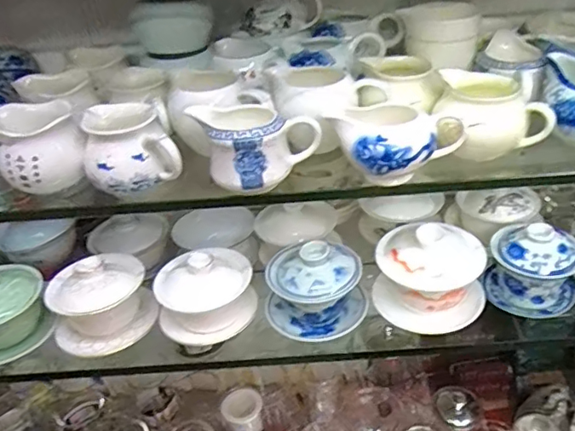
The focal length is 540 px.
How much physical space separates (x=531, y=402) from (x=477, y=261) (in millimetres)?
414

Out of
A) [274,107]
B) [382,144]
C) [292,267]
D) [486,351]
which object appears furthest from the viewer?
[486,351]

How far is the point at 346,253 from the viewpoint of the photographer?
0.53 meters

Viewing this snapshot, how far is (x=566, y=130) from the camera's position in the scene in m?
0.45

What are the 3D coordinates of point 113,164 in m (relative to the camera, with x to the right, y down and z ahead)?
(-0.143, -0.042, 0.458)

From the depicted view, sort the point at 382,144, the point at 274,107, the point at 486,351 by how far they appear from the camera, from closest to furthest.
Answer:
the point at 382,144 → the point at 274,107 → the point at 486,351

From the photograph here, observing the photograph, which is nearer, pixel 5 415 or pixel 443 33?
pixel 443 33

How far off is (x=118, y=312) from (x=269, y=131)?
0.26m

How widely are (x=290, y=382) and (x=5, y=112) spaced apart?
0.59m

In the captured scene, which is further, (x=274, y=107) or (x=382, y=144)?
(x=274, y=107)

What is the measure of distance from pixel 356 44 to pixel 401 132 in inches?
6.85

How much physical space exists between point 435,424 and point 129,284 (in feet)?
1.75

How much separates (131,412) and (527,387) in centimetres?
62.2

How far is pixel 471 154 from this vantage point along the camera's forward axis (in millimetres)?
462

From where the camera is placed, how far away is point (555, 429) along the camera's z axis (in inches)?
31.29

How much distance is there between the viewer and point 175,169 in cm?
46.8

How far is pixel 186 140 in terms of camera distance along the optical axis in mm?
527

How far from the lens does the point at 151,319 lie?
0.58 m

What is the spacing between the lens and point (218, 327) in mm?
547

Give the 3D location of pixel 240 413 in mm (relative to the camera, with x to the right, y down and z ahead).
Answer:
(-67, 284, 782)

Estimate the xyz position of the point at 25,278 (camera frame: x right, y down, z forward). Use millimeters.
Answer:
(-261, 64, 558)

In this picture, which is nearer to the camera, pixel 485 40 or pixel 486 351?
pixel 485 40

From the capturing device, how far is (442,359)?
2.975 feet
